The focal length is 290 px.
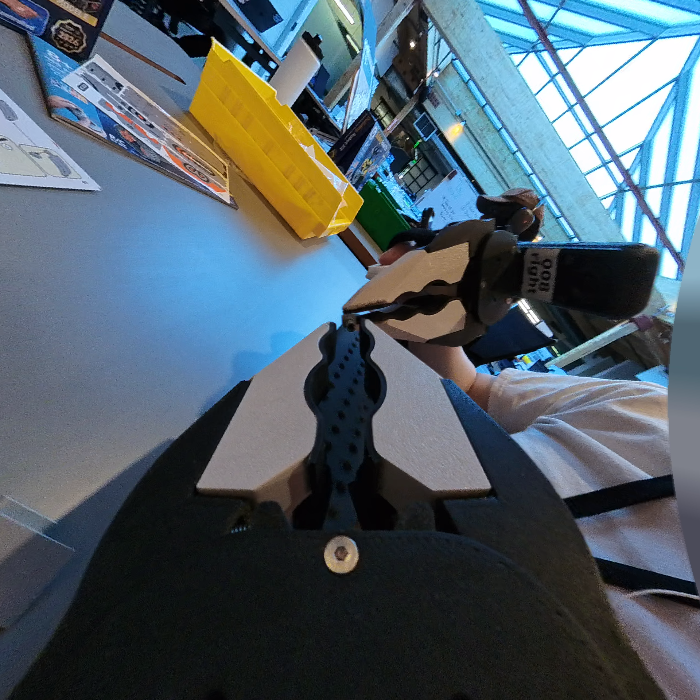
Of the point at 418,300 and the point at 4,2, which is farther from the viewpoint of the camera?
the point at 4,2

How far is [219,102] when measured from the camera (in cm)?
45.5

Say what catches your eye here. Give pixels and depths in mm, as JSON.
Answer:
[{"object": "grey table", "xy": [113, 284], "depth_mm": 202}]

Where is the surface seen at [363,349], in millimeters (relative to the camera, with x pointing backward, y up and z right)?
(-129, 0, 6)

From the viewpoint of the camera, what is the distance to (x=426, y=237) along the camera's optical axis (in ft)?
0.675

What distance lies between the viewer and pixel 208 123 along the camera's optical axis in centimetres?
47.4

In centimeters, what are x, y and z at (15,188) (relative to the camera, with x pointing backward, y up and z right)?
(-18.9, 10.4, -21.5)

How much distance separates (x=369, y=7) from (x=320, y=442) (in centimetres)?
159.3

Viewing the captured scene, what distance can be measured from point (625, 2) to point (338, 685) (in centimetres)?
790.9

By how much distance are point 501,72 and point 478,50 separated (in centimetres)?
52.3

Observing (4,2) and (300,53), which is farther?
(300,53)

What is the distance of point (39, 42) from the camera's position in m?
0.279

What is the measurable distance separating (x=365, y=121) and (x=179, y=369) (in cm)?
117.3

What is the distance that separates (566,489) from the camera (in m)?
0.245

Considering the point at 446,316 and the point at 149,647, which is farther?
the point at 446,316

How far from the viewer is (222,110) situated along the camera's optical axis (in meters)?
0.459

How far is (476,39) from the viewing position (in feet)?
15.999

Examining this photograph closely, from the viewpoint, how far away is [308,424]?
0.080 metres
